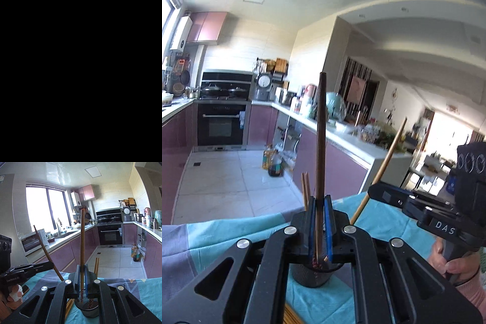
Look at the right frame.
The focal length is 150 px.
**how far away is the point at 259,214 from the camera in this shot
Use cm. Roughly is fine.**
123 centimetres

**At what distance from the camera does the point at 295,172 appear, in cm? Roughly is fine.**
161 centimetres

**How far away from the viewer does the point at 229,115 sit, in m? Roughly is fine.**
1.87 metres

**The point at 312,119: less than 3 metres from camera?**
yes

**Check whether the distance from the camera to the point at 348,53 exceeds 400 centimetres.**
no

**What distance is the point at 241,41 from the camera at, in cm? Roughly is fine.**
173 centimetres

